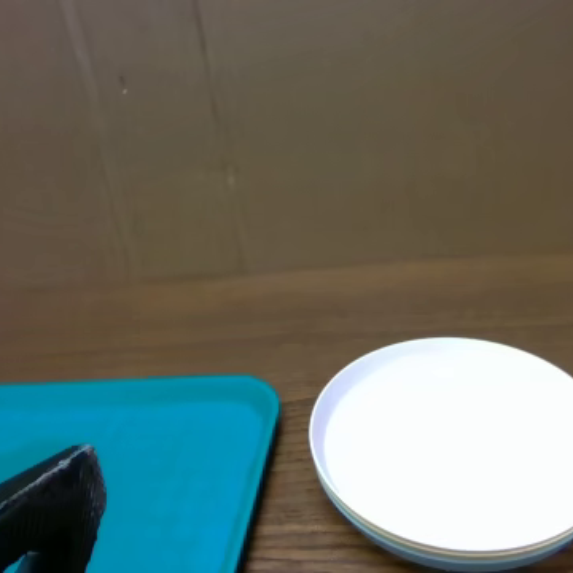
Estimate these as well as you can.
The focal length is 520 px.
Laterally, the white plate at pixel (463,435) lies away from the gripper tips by 7.8 centimeters to the right.
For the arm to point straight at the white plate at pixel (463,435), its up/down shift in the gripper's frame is 16.8 centimeters down.
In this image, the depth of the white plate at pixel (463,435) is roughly 35.0 centimeters.
